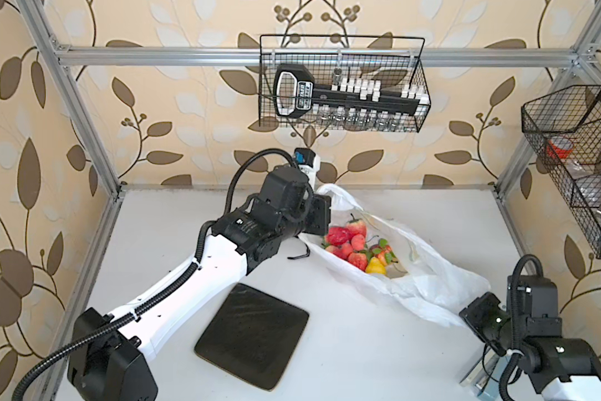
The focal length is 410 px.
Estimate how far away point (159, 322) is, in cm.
46.6
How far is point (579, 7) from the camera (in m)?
0.864
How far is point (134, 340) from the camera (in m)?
0.446
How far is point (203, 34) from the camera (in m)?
0.920
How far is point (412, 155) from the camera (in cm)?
117.4
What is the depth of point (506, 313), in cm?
62.4
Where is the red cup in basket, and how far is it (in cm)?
(559, 147), 89.2 cm
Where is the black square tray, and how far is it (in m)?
(254, 336), 0.928 m
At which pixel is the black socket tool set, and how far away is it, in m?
(297, 95), 0.862 m
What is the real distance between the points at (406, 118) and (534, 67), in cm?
37.0
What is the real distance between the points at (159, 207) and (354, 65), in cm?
67.0
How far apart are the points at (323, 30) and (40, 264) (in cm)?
82.7
